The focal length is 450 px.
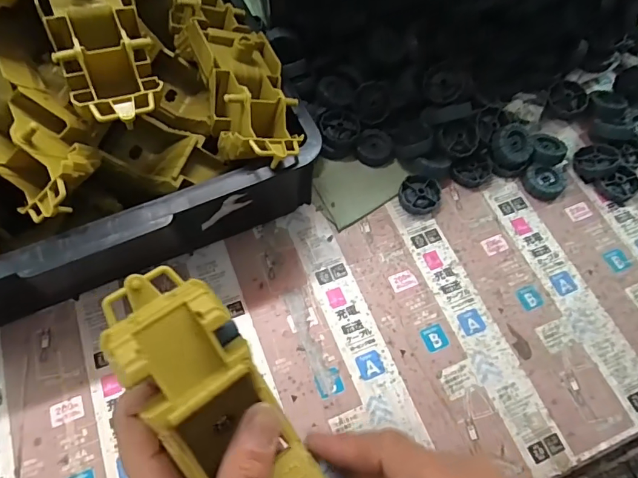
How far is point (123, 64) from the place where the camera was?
286 millimetres

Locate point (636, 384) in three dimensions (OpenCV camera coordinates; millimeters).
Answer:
(254, 117, 360)

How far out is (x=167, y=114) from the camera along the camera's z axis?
357mm

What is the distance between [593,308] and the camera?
0.391m

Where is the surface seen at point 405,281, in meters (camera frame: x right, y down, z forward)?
(0.077, 0.038, 0.398)

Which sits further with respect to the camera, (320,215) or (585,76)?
(585,76)

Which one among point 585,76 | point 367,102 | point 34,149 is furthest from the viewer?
point 585,76

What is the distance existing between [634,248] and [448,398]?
9.05 inches

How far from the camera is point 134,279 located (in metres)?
0.214

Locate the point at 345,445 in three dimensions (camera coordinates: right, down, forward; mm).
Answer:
(14, 111, 242)

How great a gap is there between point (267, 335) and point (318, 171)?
0.554 feet

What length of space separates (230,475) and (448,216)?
12.10 inches

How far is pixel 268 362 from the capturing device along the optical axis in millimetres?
363

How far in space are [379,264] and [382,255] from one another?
0.010 metres

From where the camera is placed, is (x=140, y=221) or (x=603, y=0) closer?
(x=140, y=221)

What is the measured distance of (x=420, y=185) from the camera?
430 millimetres

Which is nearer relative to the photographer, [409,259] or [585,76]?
[409,259]

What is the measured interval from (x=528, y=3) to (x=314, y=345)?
0.413m

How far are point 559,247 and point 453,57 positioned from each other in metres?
0.215

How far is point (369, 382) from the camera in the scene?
0.359 m

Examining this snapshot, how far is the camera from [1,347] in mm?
362

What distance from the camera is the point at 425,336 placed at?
14.86 inches

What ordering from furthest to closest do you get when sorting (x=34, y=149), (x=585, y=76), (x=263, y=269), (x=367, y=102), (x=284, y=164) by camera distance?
(x=585, y=76) > (x=367, y=102) > (x=263, y=269) > (x=284, y=164) > (x=34, y=149)
